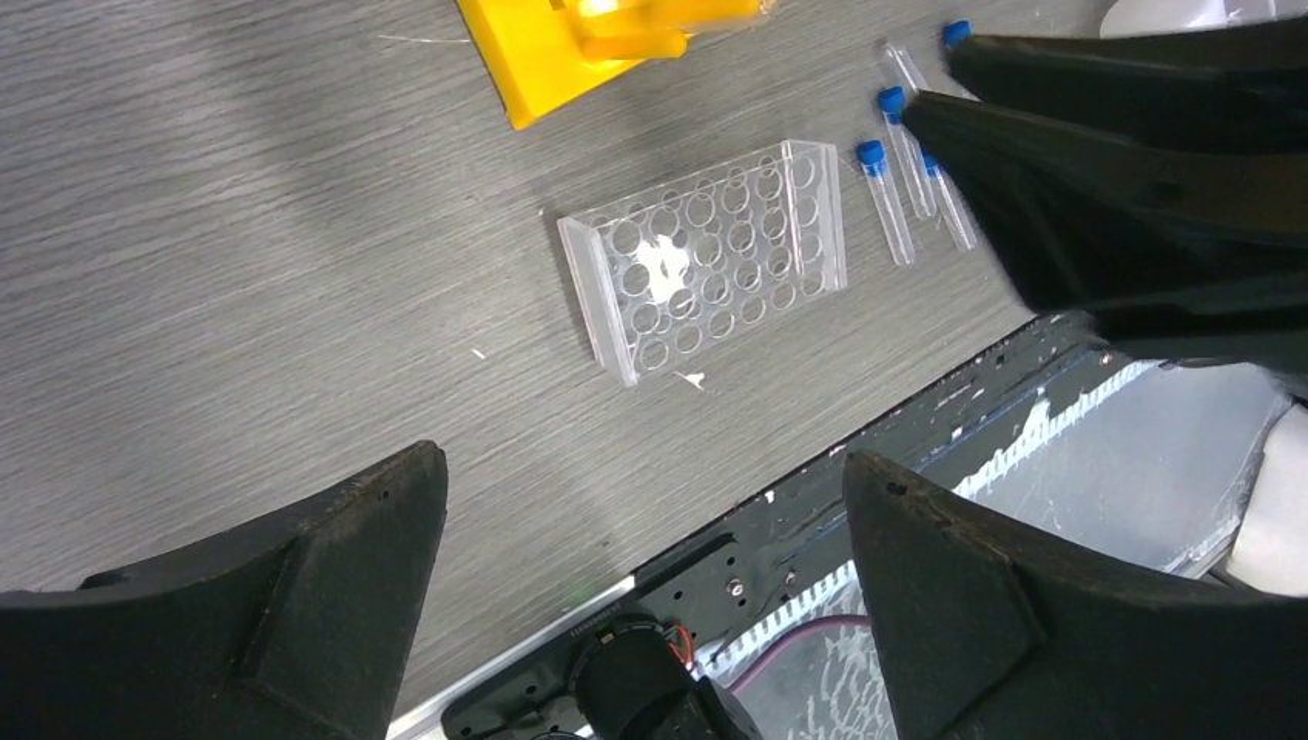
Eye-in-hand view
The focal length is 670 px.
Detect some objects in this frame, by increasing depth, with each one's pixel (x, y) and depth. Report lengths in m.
1. yellow plastic object: [540, 56]; 0.257 m
2. blue-capped test tube: [872, 156]; 0.366 m

